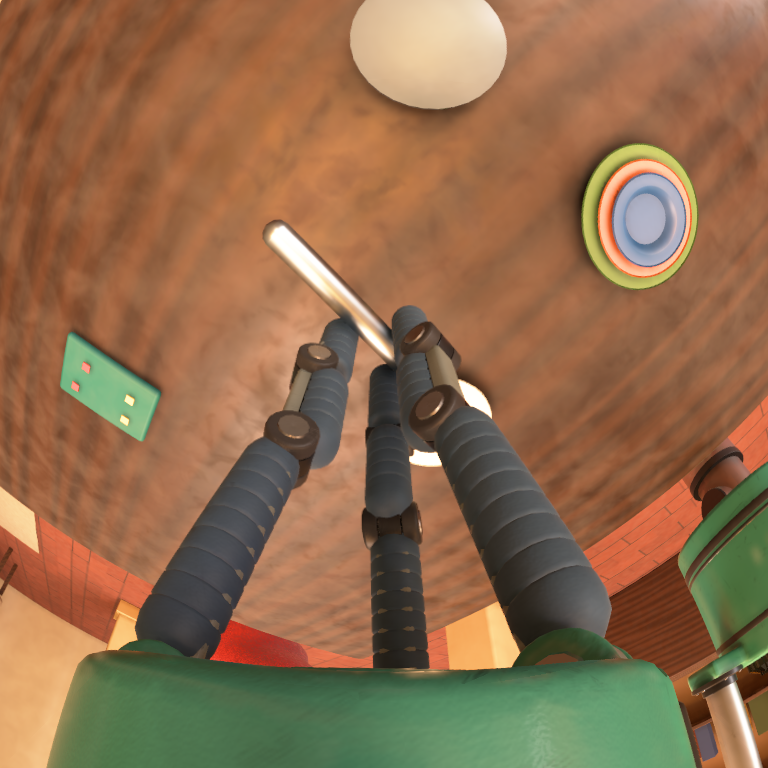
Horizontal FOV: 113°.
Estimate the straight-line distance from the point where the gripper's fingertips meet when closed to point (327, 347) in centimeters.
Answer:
3.2

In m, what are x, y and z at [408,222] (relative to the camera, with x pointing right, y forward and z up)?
(0.017, 0.258, 0.114)

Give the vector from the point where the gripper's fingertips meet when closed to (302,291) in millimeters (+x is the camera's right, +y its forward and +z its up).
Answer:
(-60, 119, 59)

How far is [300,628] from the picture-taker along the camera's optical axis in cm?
62.5

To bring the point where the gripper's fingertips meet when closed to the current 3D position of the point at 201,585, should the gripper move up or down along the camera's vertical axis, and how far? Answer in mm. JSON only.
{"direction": "down", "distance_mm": 47}

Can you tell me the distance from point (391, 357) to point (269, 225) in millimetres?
75

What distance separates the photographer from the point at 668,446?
0.381 m

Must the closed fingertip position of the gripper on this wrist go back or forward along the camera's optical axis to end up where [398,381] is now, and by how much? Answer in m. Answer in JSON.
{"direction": "back", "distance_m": 0.044}

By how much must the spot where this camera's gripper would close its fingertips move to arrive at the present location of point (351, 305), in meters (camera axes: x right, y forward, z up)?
(-0.011, -0.012, 0.020)

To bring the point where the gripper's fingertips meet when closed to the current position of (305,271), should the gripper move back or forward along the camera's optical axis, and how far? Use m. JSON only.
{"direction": "back", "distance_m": 0.021}

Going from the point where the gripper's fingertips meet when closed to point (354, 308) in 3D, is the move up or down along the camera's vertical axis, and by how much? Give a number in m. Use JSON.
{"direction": "up", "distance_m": 0.019}

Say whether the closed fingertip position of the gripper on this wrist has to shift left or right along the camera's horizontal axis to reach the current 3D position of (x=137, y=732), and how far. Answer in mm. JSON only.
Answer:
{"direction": "left", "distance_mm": 17}

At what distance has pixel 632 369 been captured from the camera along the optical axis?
323 millimetres

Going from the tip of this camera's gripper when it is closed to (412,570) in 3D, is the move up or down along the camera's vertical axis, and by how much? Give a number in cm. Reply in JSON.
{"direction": "down", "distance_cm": 6.7}

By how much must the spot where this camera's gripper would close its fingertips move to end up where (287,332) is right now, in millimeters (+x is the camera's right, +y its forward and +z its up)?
(-75, 138, 30)

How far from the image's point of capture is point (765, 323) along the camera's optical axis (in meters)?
0.289

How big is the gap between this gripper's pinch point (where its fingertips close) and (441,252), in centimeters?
14.1

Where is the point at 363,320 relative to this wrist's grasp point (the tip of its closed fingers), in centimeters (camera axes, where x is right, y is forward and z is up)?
(-0.6, -0.9, 1.4)
